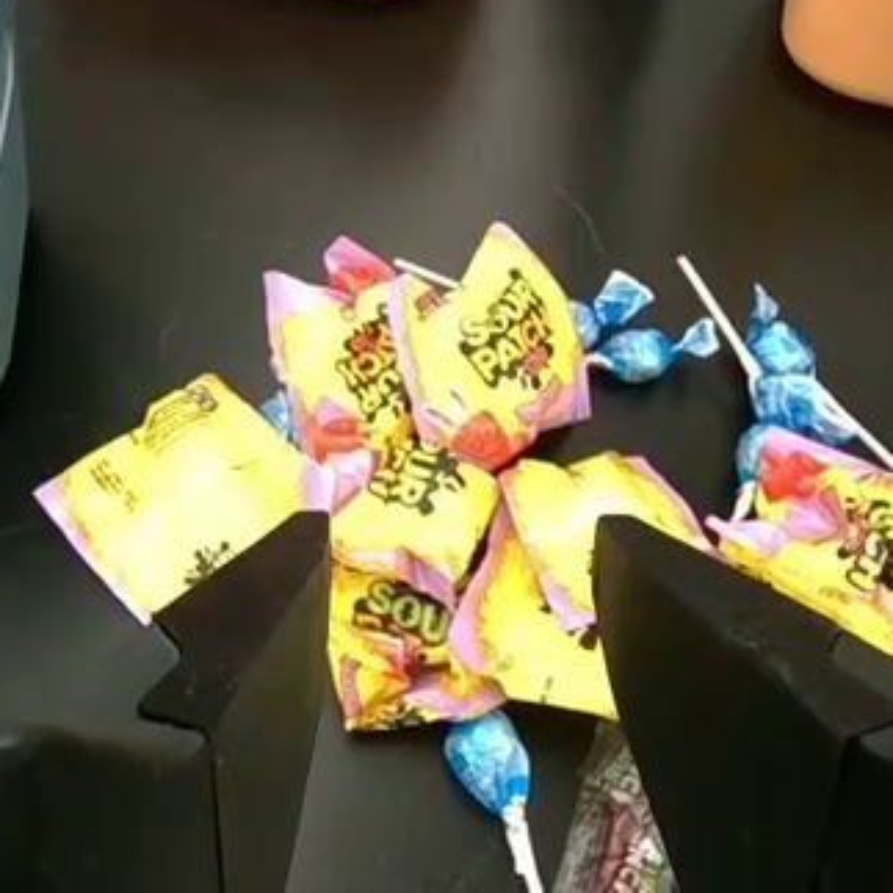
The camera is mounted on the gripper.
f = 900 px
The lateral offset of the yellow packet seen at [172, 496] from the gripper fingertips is 7.6 centimeters to the left.
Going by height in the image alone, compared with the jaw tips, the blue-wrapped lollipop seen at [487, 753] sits lower.
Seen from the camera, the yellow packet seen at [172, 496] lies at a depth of 28.1 centimeters.
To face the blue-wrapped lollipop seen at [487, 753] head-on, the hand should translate 1.8 centimeters to the right and 11.6 centimeters down.
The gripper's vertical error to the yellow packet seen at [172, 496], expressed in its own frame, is 6.7 centimeters down.
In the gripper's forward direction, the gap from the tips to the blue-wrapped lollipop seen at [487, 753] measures 9.9 centimeters.
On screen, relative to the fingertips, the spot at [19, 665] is lower.
